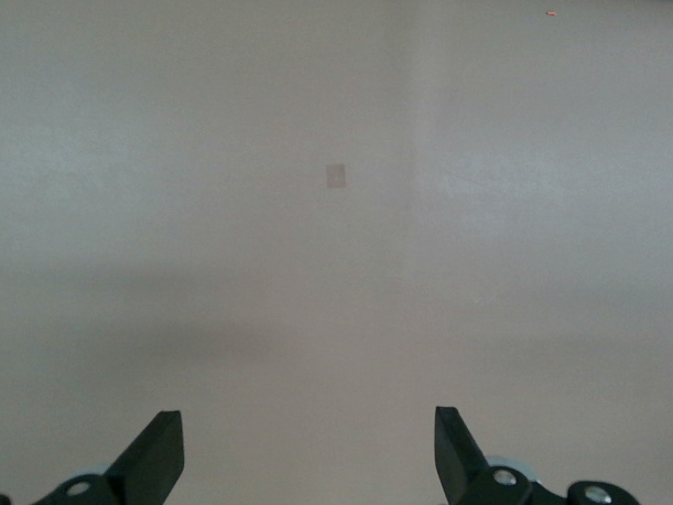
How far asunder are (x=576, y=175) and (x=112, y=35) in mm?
612

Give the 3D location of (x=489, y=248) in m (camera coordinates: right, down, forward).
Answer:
(0.201, -0.005, 0.558)

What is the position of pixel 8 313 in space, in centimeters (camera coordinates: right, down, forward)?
(-42.1, 7.8, 54.4)

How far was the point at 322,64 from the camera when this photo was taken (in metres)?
0.532

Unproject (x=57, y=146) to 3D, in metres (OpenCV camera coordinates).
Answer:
(-0.347, -0.132, 0.529)

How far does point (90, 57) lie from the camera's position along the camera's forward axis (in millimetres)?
522

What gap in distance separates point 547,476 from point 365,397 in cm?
28.4

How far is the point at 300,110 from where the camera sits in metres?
0.536

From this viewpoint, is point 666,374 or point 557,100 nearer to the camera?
point 557,100

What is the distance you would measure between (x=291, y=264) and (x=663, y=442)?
57.5cm

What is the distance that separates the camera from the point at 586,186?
556mm

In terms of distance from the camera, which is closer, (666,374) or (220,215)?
(220,215)

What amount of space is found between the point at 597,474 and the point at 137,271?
686 mm

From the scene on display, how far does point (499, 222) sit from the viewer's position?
1.824 feet

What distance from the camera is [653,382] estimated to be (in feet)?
1.909

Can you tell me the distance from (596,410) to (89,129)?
76.5cm

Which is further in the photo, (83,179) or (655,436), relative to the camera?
(655,436)

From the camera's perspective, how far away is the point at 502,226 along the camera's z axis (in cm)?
55.7

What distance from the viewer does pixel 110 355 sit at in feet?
1.815

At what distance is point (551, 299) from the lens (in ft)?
1.860

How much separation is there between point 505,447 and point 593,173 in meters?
0.387
